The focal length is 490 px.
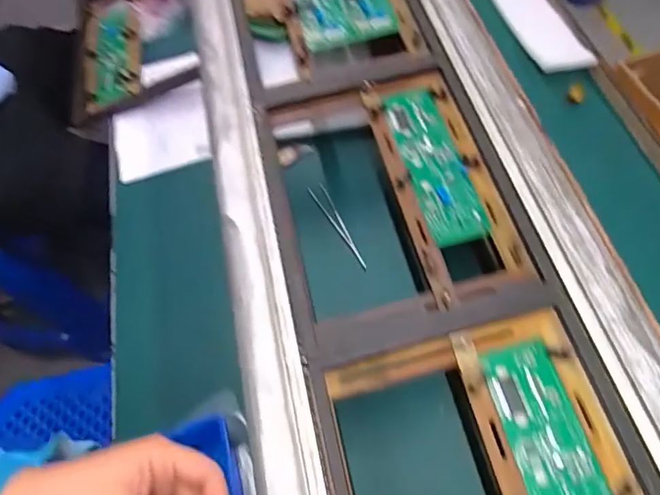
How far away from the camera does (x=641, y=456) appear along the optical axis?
0.335 metres

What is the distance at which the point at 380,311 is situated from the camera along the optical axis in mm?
418

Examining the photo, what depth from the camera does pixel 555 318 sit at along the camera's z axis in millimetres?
392

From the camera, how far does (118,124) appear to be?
73.2 cm

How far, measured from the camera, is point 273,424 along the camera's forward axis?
37.6cm

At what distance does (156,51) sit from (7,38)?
1.415 feet

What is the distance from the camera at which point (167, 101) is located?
0.726 metres

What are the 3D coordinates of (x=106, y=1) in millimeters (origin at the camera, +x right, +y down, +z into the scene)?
(-363, -403, 842)

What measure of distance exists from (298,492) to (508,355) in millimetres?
191

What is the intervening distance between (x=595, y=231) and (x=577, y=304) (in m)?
0.074

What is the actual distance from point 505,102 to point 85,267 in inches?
29.57

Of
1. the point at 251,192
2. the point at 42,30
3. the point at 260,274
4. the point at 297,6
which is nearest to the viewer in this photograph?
the point at 260,274

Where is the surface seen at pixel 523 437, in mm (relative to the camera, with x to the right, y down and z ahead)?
(145, 143, 355)

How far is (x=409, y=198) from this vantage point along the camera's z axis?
18.46 inches

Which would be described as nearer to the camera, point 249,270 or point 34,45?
point 249,270

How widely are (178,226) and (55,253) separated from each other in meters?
0.315

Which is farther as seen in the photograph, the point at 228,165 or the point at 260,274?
the point at 228,165

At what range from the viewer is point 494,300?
0.411m

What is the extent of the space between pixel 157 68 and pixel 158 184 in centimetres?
20.3

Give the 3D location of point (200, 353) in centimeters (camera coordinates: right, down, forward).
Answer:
(-20.2, 16.8, 79.5)

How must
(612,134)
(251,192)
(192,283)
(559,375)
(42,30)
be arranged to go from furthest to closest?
(42,30) > (192,283) > (612,134) > (251,192) > (559,375)

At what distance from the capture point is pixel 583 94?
1.901 ft

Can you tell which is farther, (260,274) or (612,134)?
(612,134)
